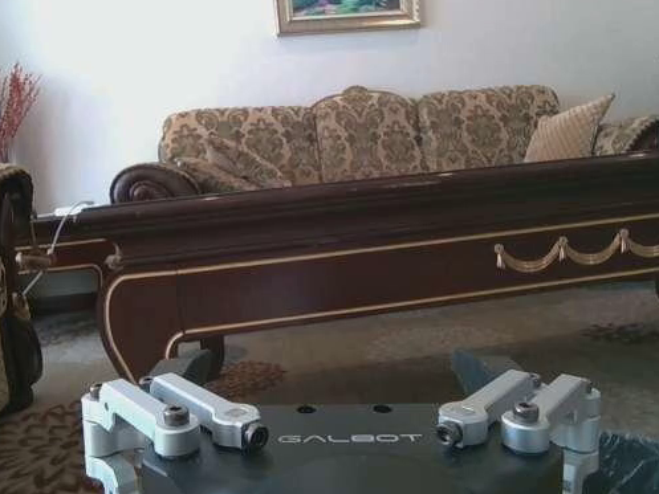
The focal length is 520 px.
If you stretched a string from the point at x=365, y=209 straight to the point at x=508, y=20, how long would it be?
A) 9 feet
B) 16 feet
A) 9 feet

Along the viewing direction, how far away is the point at x=415, y=371?
A) 10 feet
B) 5 feet
C) 14 feet
D) 7 feet
B) 5 feet

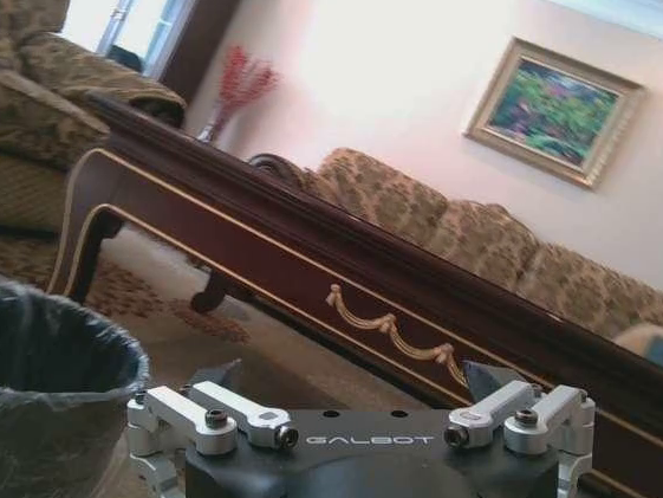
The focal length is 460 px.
If you stretched a string from the point at x=534, y=198 straight to the point at x=337, y=2, how long would it be?
A) 6 feet
B) 27 feet
C) 13 feet
D) 59 feet
A) 6 feet

Along the viewing direction, how far away is the point at x=337, y=2?
A) 2 feet
B) 6 feet
C) 3 feet
D) 10 feet
D) 10 feet

